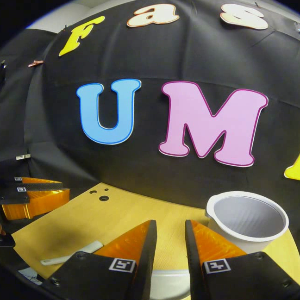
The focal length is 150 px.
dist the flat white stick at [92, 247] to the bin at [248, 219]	51.5 cm
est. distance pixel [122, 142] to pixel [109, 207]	35.0 cm
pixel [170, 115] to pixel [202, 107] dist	11.6 cm
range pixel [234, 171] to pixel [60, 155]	90.6 cm
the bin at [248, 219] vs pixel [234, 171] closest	The bin at [248, 219]
